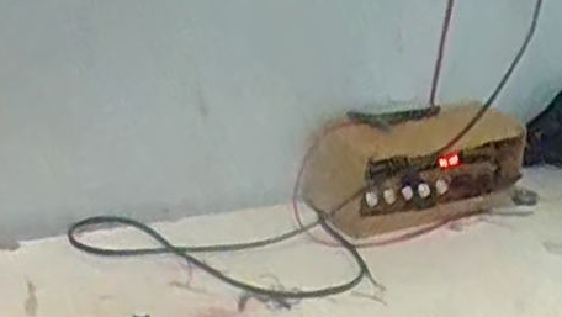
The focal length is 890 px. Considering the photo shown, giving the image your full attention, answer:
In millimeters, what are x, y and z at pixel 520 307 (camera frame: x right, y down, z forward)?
(177, 110, 656)

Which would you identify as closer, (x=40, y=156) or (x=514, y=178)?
(x=40, y=156)

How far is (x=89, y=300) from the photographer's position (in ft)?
2.037

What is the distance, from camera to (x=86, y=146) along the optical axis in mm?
684

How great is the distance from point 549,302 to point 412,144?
0.553 feet

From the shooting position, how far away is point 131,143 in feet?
2.323

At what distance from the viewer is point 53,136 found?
0.652 m

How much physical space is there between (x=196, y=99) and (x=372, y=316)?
21.1cm

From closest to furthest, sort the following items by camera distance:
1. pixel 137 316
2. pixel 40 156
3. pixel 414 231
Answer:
1. pixel 137 316
2. pixel 40 156
3. pixel 414 231

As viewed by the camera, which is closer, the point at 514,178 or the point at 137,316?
the point at 137,316

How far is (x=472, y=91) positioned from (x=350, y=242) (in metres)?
0.191

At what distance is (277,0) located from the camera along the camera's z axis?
620mm

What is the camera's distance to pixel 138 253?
68.3cm

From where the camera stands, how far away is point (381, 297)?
2.149 ft

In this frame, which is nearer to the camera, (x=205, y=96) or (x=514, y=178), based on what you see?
(x=205, y=96)

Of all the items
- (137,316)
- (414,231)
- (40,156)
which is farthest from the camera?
(414,231)

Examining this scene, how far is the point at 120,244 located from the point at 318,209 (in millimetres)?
161

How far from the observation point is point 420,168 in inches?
29.67

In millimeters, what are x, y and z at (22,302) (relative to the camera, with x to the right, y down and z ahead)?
(-177, 99, 615)

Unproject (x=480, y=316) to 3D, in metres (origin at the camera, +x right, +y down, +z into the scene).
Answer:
(0.143, 0.114, 0.641)

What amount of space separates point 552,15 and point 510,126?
107mm

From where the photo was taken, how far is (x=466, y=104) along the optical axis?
76.9 centimetres

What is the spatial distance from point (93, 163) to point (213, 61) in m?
0.147
